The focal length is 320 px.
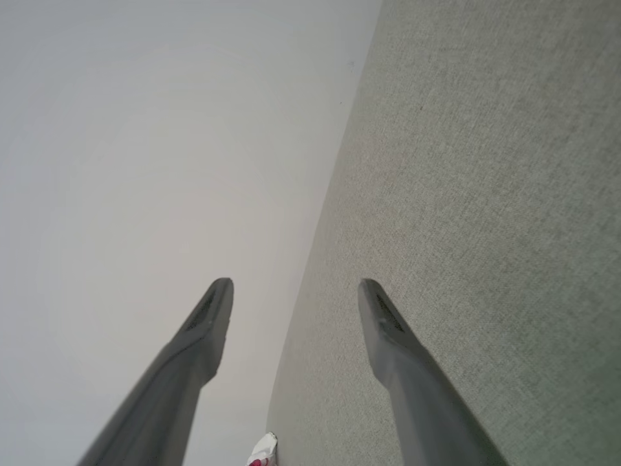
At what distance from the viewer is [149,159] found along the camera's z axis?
57.1 centimetres

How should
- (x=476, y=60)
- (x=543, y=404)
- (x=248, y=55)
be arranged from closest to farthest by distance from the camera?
(x=543, y=404) → (x=476, y=60) → (x=248, y=55)

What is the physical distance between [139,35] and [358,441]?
61.1 centimetres

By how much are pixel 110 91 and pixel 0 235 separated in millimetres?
372

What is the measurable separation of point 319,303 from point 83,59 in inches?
20.75

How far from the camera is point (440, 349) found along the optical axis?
173mm

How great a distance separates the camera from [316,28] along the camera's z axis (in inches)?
20.59

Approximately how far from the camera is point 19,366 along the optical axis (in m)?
0.730

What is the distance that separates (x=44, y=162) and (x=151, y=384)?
66.0cm

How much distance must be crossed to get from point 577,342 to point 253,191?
0.576 metres

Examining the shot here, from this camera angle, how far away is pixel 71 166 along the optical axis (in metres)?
0.546

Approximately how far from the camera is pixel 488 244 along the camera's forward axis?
15.2 centimetres

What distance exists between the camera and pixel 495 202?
15.0 cm

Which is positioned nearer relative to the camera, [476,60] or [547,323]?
[547,323]

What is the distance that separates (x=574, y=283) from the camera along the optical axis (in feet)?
0.383

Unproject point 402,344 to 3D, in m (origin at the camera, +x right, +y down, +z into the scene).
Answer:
(0.023, 0.028, 0.081)

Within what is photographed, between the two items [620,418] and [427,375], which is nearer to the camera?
[427,375]

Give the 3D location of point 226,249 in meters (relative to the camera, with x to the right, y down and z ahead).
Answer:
(-0.187, 0.036, 0.689)

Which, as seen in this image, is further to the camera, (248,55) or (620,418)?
(248,55)

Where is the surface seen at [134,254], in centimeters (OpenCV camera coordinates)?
(-37.5, 4.5, 65.4)

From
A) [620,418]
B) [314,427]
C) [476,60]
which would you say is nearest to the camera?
[620,418]

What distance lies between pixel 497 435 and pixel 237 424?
101.7 cm

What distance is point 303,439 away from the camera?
38.3 cm
